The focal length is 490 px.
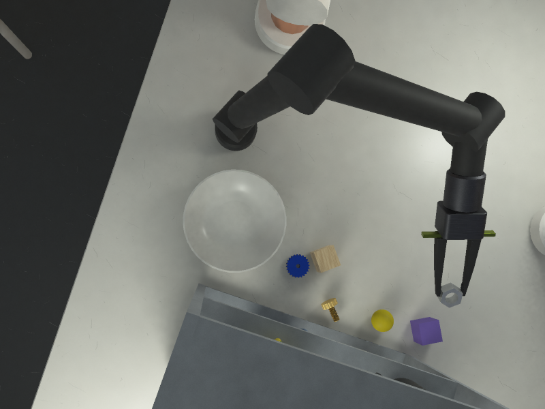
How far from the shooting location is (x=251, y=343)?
1.554 feet

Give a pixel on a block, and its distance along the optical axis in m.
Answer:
(325, 258), 0.854 m

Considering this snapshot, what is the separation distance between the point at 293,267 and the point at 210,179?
21.6cm

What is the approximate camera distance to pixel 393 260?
2.980ft

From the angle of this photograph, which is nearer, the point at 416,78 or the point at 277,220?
the point at 277,220

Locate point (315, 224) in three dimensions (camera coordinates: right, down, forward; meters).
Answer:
(0.079, 0.037, 0.896)

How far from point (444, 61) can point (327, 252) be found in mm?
452

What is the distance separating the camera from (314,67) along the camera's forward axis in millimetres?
437

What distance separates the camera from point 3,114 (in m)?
1.534

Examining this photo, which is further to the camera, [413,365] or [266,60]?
[266,60]

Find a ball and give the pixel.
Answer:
(382, 320)

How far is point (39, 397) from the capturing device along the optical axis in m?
0.813

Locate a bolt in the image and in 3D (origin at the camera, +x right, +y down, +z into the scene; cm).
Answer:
[331, 308], at (10.5, 18.6, 86.8)

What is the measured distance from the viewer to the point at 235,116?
0.723 meters

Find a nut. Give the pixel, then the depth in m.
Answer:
(453, 299), 0.781 m

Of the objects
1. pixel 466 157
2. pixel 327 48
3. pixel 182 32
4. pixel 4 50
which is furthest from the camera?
pixel 4 50

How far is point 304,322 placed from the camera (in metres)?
0.864

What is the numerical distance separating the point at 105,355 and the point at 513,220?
795mm

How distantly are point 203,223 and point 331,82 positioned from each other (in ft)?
1.551

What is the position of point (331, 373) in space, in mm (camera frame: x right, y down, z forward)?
(58, 168, 480)

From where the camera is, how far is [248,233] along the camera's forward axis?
87.6cm
